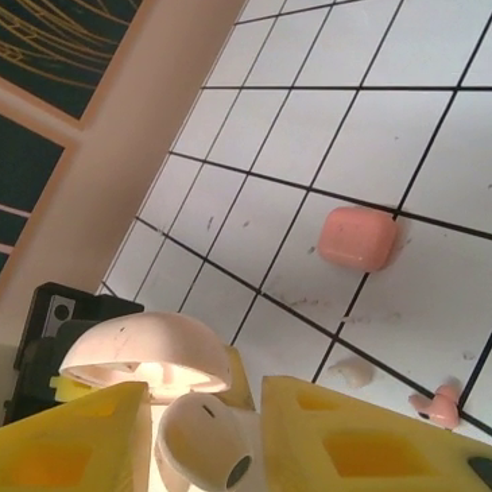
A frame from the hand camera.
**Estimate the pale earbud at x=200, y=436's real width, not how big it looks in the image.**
Approx. 1.8 cm.

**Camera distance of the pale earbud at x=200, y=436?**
Approx. 9.6 cm.

